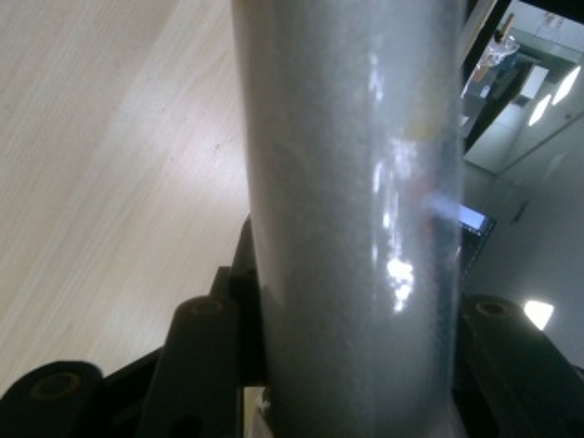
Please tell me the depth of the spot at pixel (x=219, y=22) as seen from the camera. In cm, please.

28.2 centimeters

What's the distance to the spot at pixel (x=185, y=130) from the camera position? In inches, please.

12.0 inches

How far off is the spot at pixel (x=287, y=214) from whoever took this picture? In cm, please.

6.4 centimeters

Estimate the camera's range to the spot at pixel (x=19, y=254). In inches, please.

8.4 inches

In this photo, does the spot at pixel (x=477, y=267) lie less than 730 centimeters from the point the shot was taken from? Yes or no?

yes

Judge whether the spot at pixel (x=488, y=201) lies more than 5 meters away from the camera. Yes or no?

no

